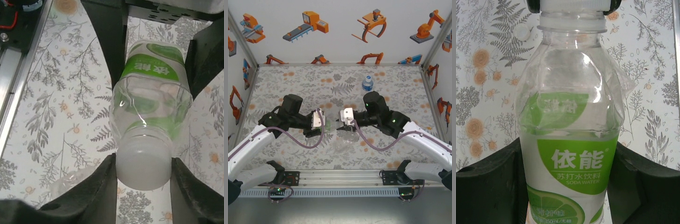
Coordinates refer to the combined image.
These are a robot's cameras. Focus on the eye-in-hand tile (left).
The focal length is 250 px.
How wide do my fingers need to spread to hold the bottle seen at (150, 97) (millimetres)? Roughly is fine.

Around 52 millimeters

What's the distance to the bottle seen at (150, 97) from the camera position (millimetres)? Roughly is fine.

Around 161 millimeters

